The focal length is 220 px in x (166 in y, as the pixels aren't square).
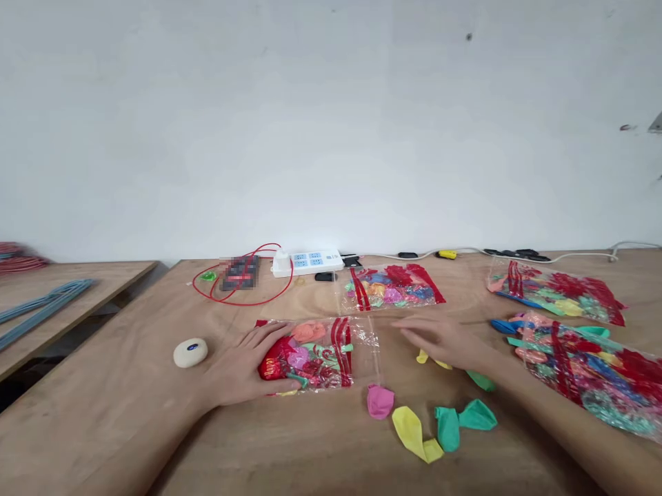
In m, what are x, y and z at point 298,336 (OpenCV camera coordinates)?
(-0.057, 0.212, 0.399)

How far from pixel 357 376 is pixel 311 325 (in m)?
0.134

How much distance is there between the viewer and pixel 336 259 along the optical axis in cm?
61.8

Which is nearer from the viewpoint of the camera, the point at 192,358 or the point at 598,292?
the point at 192,358

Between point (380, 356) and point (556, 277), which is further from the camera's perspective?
point (556, 277)

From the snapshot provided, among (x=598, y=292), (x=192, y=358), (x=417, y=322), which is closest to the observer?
(x=417, y=322)

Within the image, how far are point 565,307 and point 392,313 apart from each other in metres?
0.370

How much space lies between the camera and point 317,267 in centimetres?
59.0

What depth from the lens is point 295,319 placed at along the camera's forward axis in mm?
470

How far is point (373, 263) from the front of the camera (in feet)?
2.027

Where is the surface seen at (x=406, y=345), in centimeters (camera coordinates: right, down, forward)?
(13.6, 23.2, 38.4)

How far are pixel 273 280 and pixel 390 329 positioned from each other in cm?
33.2

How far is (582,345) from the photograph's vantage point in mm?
348

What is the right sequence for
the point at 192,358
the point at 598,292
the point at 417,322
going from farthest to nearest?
the point at 598,292, the point at 192,358, the point at 417,322

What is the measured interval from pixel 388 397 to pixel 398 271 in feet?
1.023

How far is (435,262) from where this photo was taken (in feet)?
2.041

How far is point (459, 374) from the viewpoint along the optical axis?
0.342 m

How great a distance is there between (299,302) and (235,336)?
0.146 meters

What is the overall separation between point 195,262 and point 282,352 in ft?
1.615

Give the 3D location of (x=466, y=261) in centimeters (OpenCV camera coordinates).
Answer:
(40.2, 5.5, 62.1)

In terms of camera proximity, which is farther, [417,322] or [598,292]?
[598,292]

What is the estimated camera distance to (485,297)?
0.493m

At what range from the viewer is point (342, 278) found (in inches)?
21.78
